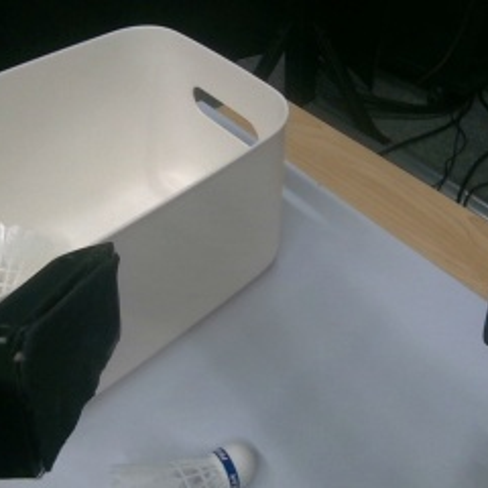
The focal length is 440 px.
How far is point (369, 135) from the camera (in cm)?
146.4
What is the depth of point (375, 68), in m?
1.397
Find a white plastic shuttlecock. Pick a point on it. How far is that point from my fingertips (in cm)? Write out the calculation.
Where the fingertips would meet: pixel (292, 277), depth ≈ 11.2 cm
White plastic shuttlecock: pixel (232, 460), depth ≈ 25.7 cm
Forward = object depth - fingertip depth = 25.7 - 11.2 = 14.5 cm
Right of the fingertips ≈ -2.3 cm
Down from the fingertips ≈ 11.8 cm
Distance = sqrt(forward^2 + right^2 + down^2) = sqrt(14.5^2 + (-2.3)^2 + 11.8^2) = 18.8 cm
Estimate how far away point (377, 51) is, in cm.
138.1
